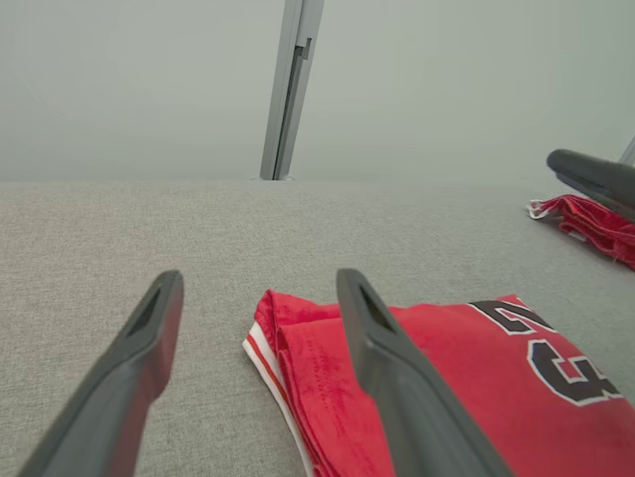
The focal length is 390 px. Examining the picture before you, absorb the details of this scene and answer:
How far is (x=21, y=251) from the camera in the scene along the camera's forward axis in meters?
0.267

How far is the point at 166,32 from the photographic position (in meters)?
0.591

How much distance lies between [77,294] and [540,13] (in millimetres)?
970

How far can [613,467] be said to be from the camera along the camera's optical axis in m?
0.203

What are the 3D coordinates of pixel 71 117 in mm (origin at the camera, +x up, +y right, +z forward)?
(202, -407, 599)

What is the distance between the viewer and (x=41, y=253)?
0.885 feet

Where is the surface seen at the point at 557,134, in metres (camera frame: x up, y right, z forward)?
(0.256, 0.589, 1.023)

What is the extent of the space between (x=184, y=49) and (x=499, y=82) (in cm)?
65.9

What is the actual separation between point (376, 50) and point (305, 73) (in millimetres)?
142

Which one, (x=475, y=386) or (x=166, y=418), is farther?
(x=475, y=386)

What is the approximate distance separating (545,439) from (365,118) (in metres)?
0.709

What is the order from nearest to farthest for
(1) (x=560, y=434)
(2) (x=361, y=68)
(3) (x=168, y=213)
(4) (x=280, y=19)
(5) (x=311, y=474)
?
(5) (x=311, y=474) → (1) (x=560, y=434) → (3) (x=168, y=213) → (4) (x=280, y=19) → (2) (x=361, y=68)

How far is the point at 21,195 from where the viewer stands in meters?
0.351

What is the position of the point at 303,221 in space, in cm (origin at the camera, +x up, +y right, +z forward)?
(1.7, -1.4, 39.2)

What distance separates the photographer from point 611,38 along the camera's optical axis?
35.97 inches

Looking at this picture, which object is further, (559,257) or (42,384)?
(559,257)

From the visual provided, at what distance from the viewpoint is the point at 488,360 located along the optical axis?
230mm

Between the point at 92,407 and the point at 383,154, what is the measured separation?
0.871 metres

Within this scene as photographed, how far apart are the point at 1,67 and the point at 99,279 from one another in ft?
1.658

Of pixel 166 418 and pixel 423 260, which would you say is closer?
pixel 166 418

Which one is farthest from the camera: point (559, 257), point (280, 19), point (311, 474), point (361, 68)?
point (361, 68)

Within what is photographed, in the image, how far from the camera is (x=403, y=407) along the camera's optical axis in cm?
6.9

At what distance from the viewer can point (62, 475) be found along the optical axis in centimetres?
5.0
